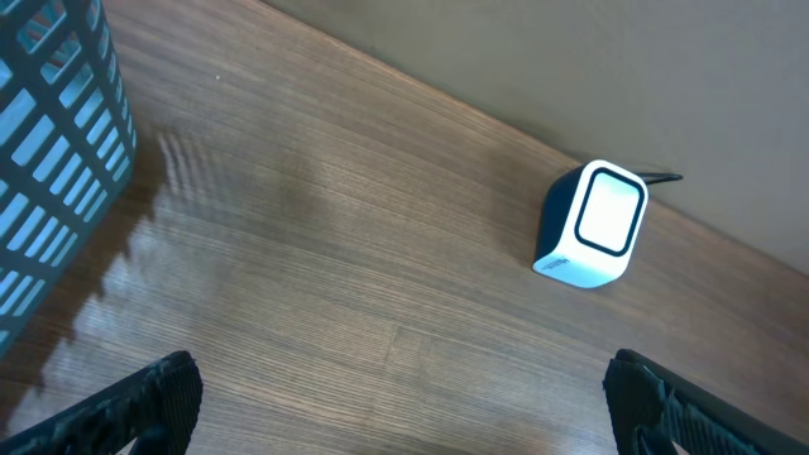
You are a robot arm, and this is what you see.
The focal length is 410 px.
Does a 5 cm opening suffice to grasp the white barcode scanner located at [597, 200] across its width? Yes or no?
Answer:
No.
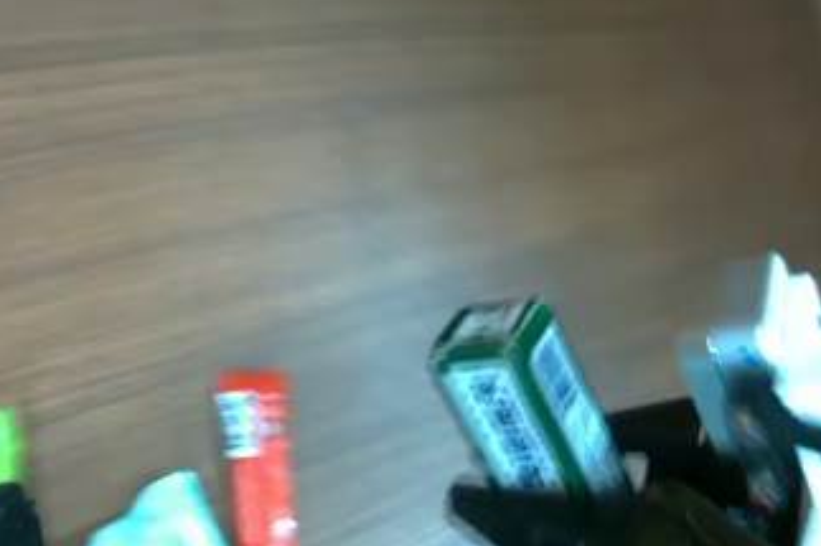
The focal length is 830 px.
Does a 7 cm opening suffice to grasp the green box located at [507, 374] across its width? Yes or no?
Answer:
Yes.
